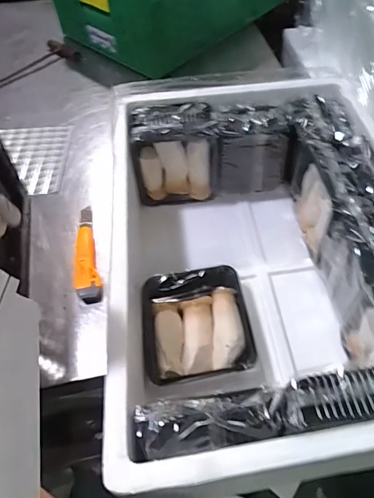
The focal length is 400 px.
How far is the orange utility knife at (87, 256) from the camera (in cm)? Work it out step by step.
Edges: (80, 212), (94, 304)
Actual size parallel to the image plane ~ 15.8 cm
Apparent size = sqrt((94 - 80)**2 + (304 - 212)**2) = 93 px
Distance = focal length * actual size / apparent size = 400 * 15.8 / 93 = 68.0 cm
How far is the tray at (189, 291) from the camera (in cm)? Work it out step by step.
Edges: (142, 333), (248, 314)
Actual size parallel to the image plane ~ 14.8 cm
Apparent size = sqrt((248 - 142)**2 + (333 - 314)**2) = 108 px
Distance = focal length * actual size / apparent size = 400 * 14.8 / 108 = 54.8 cm
